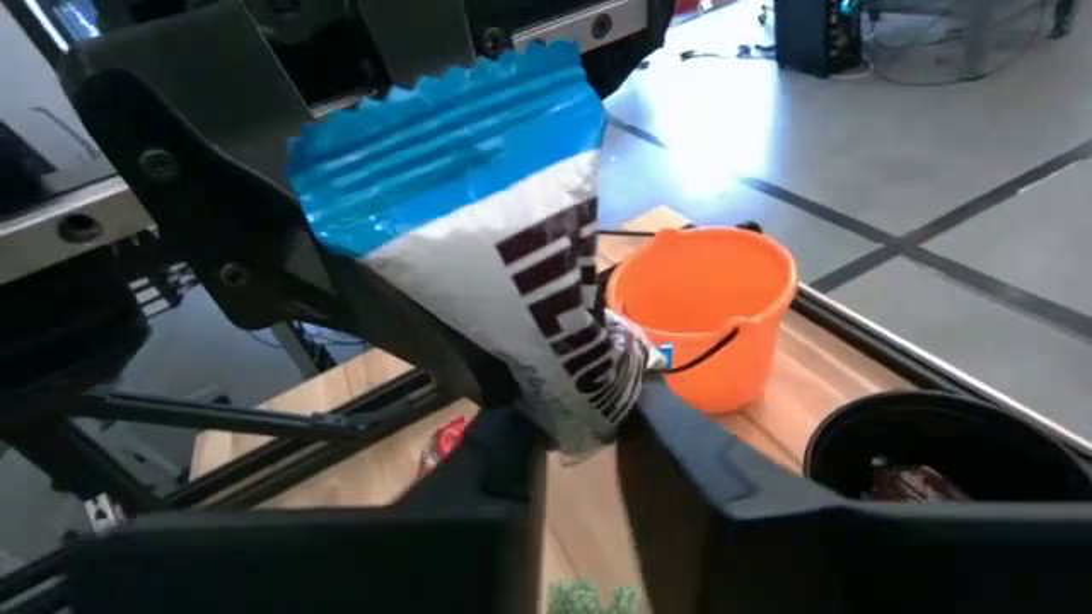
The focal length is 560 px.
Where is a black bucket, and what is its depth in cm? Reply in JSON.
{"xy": [949, 434], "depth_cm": 36.9}
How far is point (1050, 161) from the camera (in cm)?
204.4
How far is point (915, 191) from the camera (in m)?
2.131
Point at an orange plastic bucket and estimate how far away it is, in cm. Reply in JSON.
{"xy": [703, 283], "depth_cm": 57.8}
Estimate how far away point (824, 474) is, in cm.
36.9
